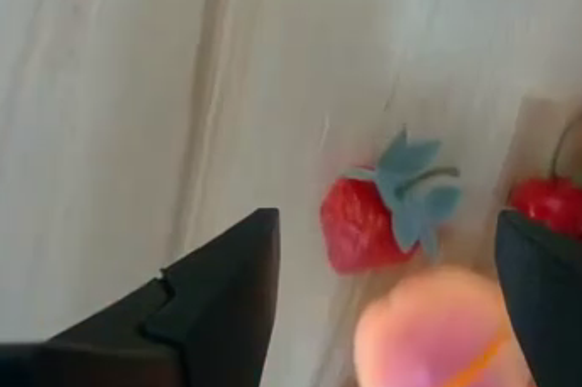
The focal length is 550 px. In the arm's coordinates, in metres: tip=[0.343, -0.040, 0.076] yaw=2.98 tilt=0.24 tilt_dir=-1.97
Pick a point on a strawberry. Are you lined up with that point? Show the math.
Strawberry: at (381, 215)
Spot straight below the gripper: (358, 168)
Gap right in the picture ≈ 0.006 m
Gap up in the picture ≈ -0.013 m
Picture right, in the arm's axes = (cos(yaw), sin(yaw)) = (cos(2.98), sin(2.98)) = (-0.987, 0.161)
Picture up, in the arm's axes = (-sin(yaw), cos(yaw)) = (-0.161, -0.987)
Move = gap right × picture right + gap up × picture up = 0.006 × (-0.987, 0.161) + (-0.013) × (-0.161, -0.987) = (-0.004, 0.014) m
Goal = tip + move = (0.343, -0.040) + (-0.004, 0.014) = (0.339, -0.026) m
Length of the move = √((-0.004)² + 0.014²) = 0.015 m
Lined up (within 0.02 m)? 0.015 < 0.02, so yes
